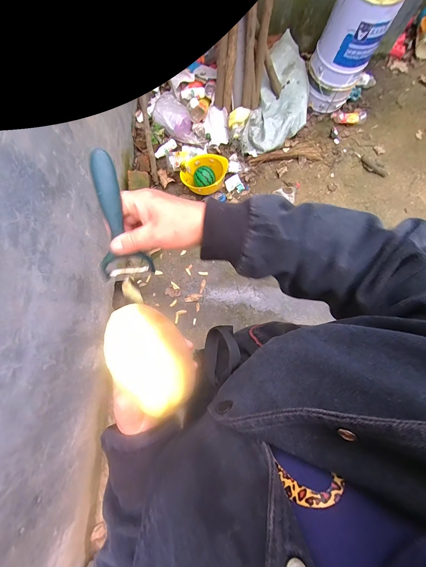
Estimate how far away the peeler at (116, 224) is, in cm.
26.4
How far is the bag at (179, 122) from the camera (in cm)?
136.4
